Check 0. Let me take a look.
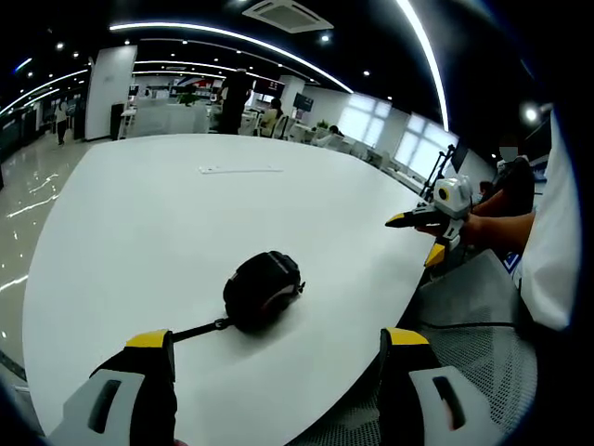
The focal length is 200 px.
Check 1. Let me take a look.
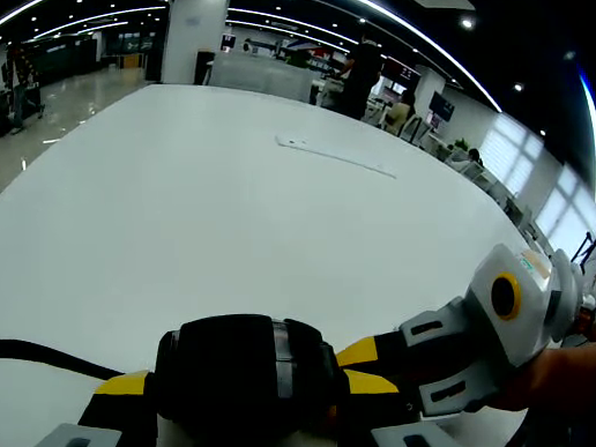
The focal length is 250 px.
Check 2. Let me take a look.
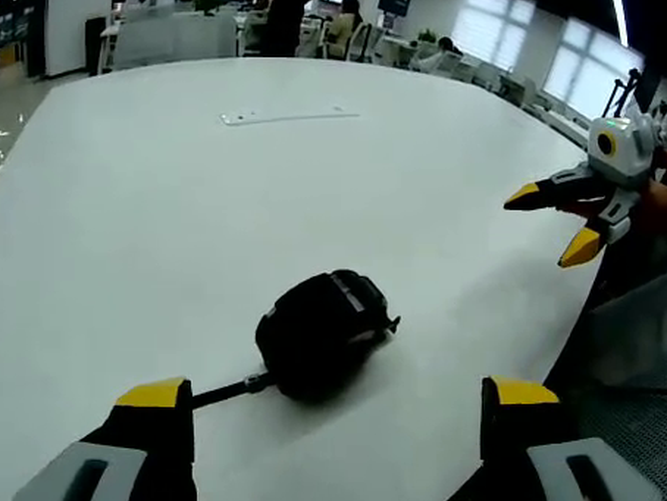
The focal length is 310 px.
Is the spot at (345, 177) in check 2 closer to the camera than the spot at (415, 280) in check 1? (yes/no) No.
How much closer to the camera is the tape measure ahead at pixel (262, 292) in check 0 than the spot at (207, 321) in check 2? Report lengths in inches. 2.3 in.
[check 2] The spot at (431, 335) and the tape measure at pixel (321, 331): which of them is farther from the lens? The spot at (431, 335).
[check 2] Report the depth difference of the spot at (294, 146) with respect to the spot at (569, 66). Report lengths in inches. About -116.3 in.
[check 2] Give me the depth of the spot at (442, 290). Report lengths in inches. About 12.3 in.
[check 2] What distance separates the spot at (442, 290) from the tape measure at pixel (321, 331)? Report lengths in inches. About 7.3 in.
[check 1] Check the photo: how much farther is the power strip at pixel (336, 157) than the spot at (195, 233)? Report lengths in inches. About 11.5 in.
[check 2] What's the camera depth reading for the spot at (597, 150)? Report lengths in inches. About 9.0 in.
